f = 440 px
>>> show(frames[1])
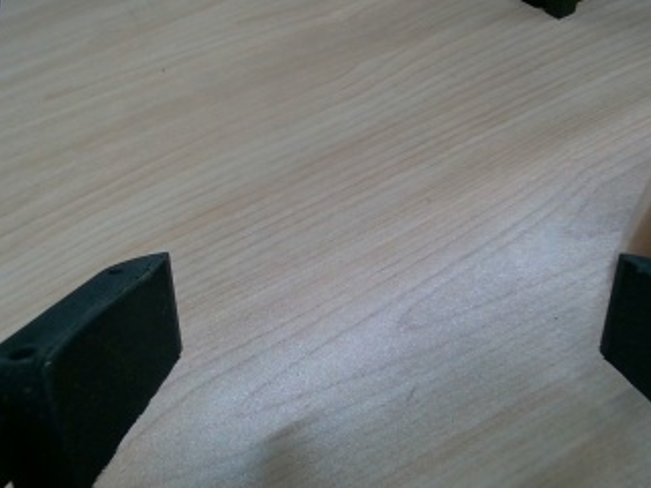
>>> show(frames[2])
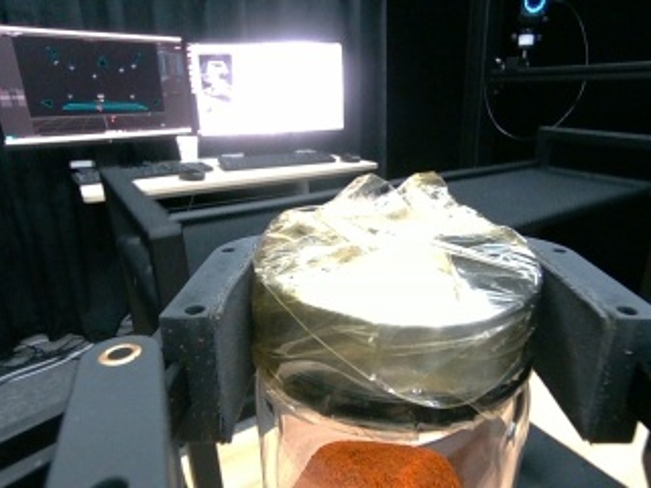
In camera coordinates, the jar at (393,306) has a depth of 0.070 m.
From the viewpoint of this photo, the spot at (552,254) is 0.088 m away.
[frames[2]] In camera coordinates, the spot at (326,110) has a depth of 2.002 m.
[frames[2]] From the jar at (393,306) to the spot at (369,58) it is 2.408 m.
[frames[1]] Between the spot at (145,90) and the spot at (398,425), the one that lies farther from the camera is the spot at (145,90).
